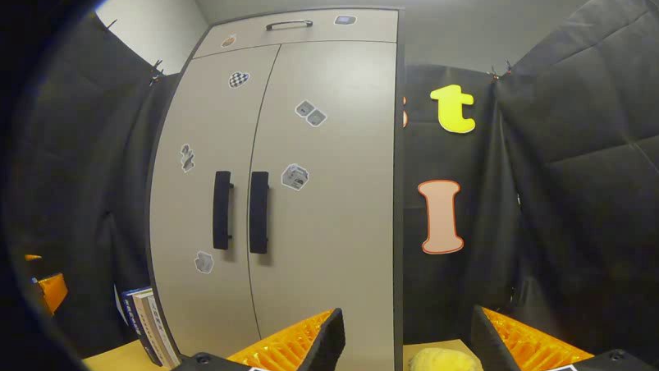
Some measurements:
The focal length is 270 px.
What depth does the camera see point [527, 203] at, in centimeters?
approx. 77.5 centimeters
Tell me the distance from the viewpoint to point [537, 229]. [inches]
approx. 28.0 inches
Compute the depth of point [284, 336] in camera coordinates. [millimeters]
approx. 113 millimeters
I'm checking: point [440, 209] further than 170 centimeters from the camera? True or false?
false
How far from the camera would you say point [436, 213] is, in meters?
approx. 0.969 meters
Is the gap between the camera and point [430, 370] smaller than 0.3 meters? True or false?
false
